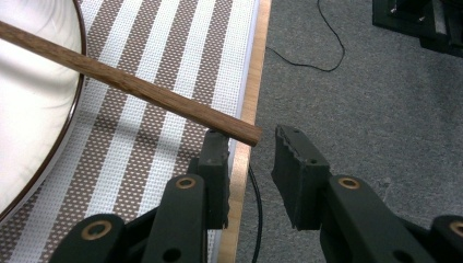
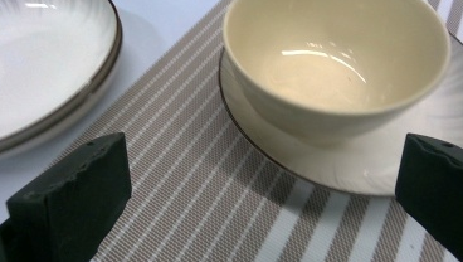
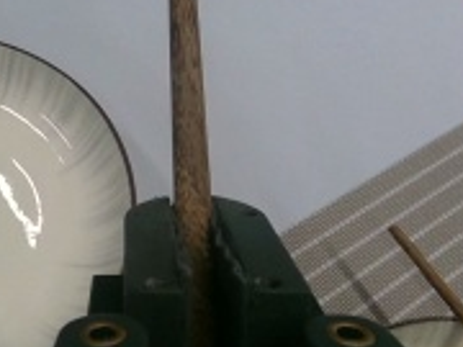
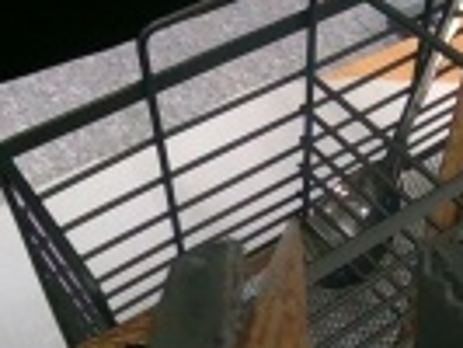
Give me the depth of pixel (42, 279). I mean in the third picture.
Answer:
8.9 inches or so.
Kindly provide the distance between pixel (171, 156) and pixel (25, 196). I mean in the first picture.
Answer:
It comes to 2.2 inches.
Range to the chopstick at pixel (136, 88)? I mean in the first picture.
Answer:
It's about 3.3 inches away.
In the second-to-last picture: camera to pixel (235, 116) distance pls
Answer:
Looks like 12.5 inches.
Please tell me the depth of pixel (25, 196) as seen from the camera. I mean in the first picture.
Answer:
About 3.2 inches from the camera.
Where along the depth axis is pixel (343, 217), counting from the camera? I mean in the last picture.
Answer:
Its depth is about 11.2 inches.
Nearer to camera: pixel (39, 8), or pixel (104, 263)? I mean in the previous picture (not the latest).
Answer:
Pixel (104, 263) is closer to the camera.
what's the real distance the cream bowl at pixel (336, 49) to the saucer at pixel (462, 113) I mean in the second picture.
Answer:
approx 3.7 inches
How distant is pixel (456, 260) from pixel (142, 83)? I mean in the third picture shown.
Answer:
Approximately 7.4 inches.
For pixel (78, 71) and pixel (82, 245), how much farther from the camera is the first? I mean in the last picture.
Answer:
Pixel (78, 71) is farther by 45.9 inches.
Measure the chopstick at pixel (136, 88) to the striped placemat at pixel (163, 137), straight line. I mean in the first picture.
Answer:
It's about 1.7 inches.
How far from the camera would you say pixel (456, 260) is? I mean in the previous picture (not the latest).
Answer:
Approximately 11.9 inches.
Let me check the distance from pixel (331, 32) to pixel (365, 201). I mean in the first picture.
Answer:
That's roughly 44.0 inches.
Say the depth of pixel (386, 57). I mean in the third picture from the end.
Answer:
7.1 inches from the camera.
